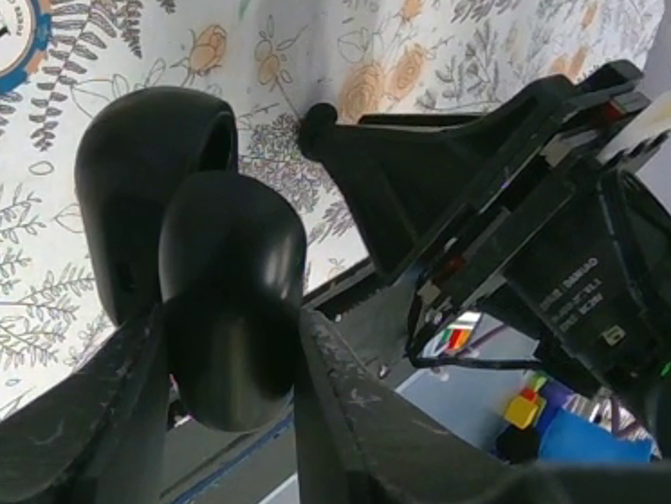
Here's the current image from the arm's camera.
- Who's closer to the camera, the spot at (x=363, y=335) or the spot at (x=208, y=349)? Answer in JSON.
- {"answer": "spot at (x=208, y=349)"}
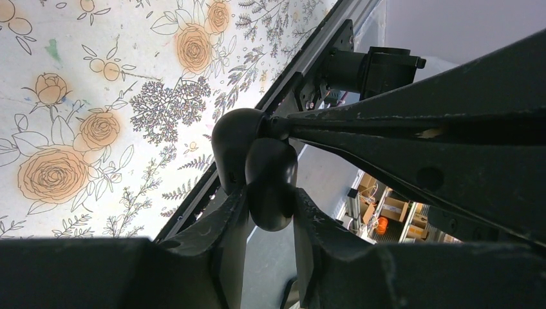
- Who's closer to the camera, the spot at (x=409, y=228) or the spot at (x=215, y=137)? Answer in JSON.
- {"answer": "spot at (x=215, y=137)"}
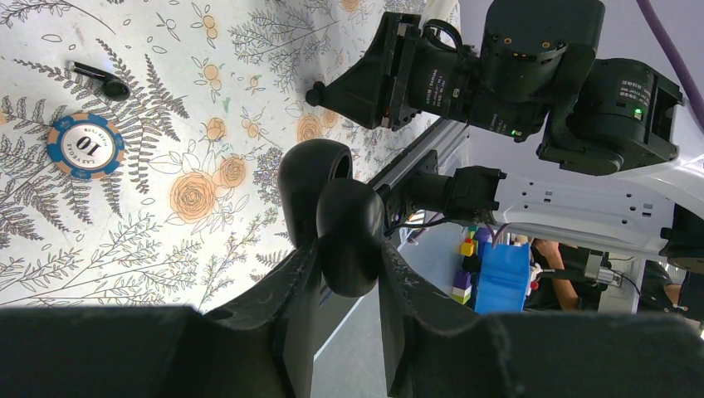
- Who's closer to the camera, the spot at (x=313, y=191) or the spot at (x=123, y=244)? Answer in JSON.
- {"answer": "spot at (x=313, y=191)"}
